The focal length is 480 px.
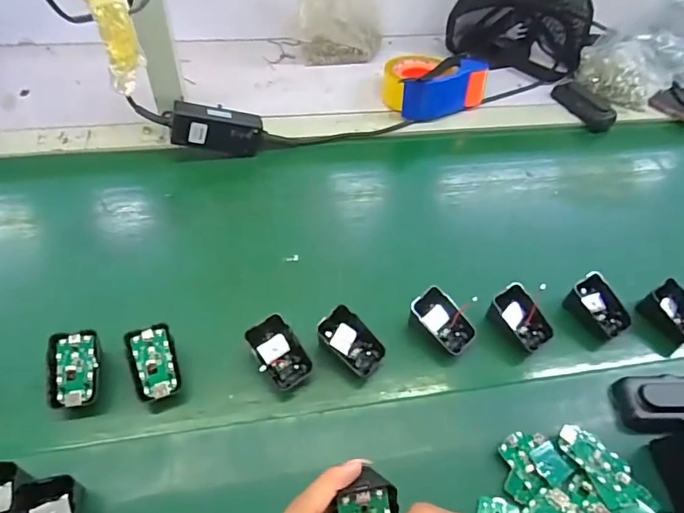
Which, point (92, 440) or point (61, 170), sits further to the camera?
point (61, 170)

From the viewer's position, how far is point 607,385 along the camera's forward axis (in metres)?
0.503

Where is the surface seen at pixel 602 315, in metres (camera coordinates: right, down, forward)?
(0.292, 0.067, 0.541)

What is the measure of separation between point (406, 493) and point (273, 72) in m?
0.675

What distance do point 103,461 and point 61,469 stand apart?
31 millimetres

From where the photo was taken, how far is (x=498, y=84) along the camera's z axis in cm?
84.1

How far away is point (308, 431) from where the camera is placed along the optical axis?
448 mm

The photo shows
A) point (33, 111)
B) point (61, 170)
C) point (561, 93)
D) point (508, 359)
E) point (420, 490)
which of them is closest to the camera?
point (420, 490)

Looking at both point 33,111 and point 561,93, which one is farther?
point 561,93

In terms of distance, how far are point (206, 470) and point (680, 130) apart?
90.1 cm

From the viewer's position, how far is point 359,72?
0.819 m

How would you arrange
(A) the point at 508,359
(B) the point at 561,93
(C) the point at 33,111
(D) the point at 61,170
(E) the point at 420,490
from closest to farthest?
(E) the point at 420,490 < (A) the point at 508,359 < (D) the point at 61,170 < (C) the point at 33,111 < (B) the point at 561,93

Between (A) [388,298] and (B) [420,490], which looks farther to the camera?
(A) [388,298]

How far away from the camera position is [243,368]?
488 millimetres

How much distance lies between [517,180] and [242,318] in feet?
1.445

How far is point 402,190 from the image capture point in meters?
0.661

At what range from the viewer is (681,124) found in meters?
0.818

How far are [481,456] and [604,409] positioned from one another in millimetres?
152

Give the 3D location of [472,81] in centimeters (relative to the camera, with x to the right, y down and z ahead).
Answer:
(19.8, -26.7, 73.3)

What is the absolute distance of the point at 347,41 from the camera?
82.4cm

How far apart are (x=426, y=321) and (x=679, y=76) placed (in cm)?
59.5

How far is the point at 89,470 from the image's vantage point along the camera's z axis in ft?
1.331

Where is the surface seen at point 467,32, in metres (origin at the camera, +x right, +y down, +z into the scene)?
(0.228, -0.405, 0.871)
